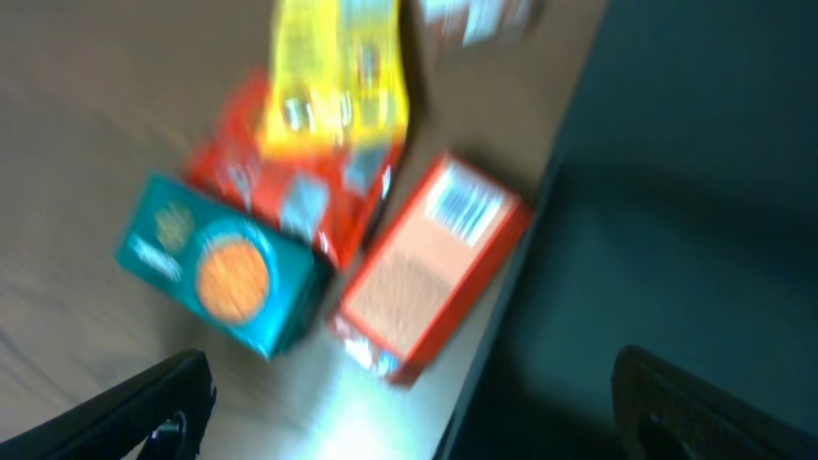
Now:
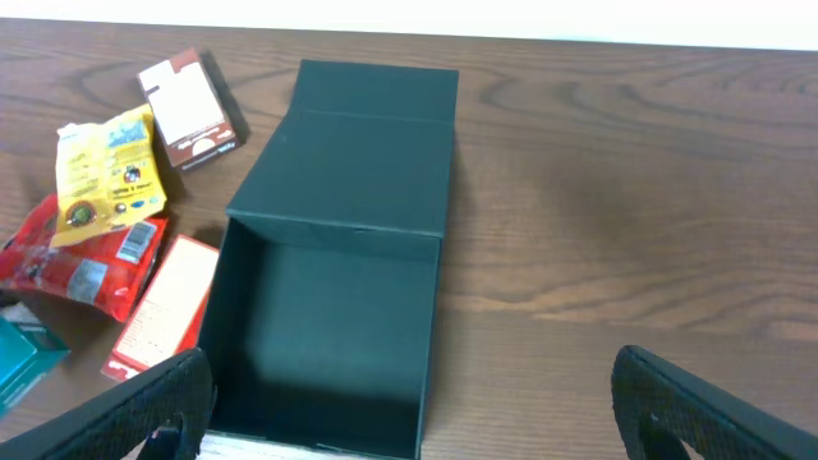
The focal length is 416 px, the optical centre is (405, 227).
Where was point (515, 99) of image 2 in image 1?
out of view
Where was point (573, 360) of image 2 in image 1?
out of view
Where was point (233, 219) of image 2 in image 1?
[563, 165]
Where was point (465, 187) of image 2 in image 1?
out of view
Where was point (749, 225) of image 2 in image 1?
out of view
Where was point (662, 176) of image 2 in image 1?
out of view
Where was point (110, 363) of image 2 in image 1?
[338, 322]
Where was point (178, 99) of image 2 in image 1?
out of view
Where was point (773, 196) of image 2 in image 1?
out of view
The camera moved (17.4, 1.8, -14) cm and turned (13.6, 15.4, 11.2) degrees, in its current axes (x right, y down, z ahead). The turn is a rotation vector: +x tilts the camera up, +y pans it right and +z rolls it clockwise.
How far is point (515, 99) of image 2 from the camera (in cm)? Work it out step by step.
Match in image 1: out of view, so can't triangulate
Depth ≈ 49.5 cm
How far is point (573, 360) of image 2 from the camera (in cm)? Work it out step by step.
Match in image 1: out of view, so can't triangulate
Depth ≈ 39.8 cm
